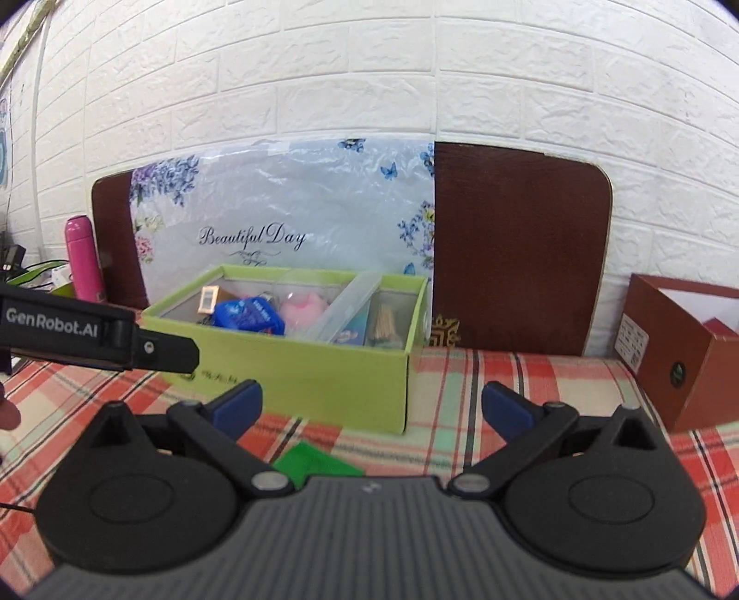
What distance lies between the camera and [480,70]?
320 millimetres

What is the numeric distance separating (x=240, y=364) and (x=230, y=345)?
0.022m

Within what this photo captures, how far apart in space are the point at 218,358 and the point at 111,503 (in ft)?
0.905

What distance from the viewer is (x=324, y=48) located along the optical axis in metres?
0.347

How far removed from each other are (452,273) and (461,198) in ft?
0.289

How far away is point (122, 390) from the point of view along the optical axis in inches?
12.52

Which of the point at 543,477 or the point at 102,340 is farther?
the point at 102,340

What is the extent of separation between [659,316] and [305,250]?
42.8cm

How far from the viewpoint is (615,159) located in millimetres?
314

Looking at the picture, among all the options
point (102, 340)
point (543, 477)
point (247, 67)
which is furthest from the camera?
point (247, 67)

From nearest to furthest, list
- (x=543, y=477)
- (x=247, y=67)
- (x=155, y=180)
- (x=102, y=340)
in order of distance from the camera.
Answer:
(x=543, y=477) < (x=102, y=340) < (x=247, y=67) < (x=155, y=180)

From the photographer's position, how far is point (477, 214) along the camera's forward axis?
36.4 centimetres

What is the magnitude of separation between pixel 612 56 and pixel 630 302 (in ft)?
1.041

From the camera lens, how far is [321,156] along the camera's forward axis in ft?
1.242

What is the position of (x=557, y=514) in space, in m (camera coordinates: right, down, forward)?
(0.031, 0.036, 0.043)

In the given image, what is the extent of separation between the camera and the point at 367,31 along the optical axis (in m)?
0.328

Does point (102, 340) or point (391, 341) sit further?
point (391, 341)

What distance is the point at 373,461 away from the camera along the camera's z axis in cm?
26.0

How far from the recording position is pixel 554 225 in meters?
0.344

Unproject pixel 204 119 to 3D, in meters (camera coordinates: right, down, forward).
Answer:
(-0.244, -0.265, 0.415)

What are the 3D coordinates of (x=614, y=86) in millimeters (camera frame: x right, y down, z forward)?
(300, -261, 279)

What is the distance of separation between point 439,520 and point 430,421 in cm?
26.8

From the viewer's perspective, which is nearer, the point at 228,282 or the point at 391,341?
the point at 391,341
